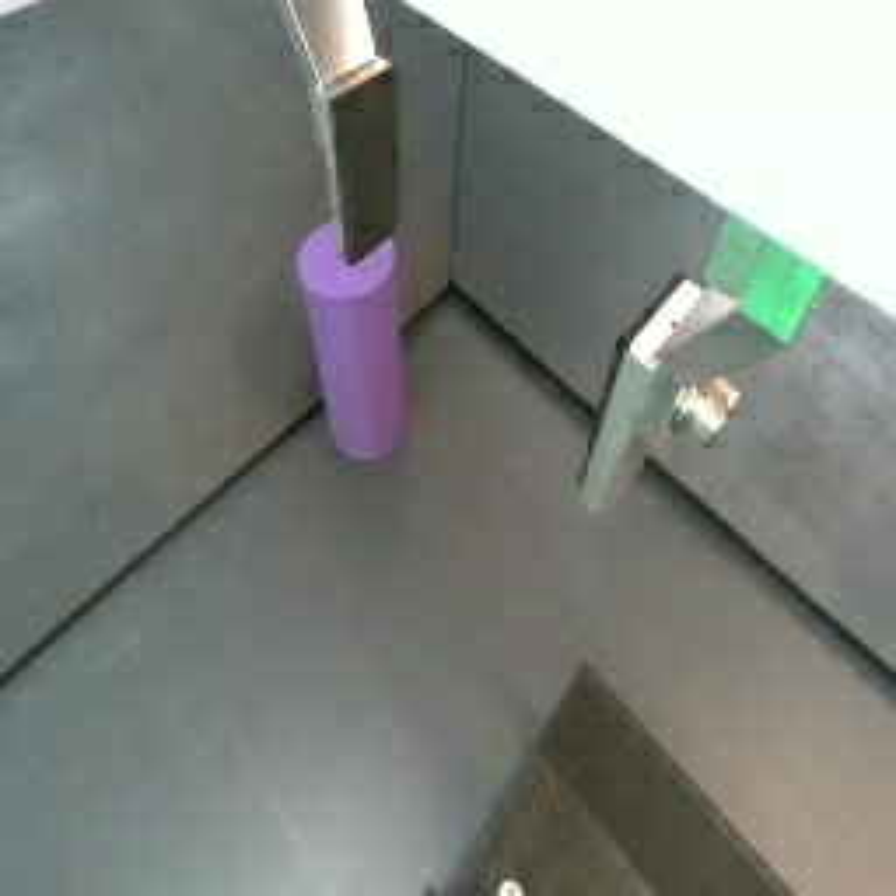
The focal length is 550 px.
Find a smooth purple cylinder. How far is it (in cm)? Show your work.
Position in the image: (351, 309)
Edge pixels: (317, 343), (397, 338)
Size in pixels = √((397 - 317)² + (343 - 338)²) = 80 px
Actual size ≈ 4.3 cm
Depth = focal length · actual size / size in pixels = 550 · 4.3 / 80 = 29.6 cm
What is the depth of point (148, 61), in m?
0.302
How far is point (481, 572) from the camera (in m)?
0.314
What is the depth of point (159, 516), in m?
0.314
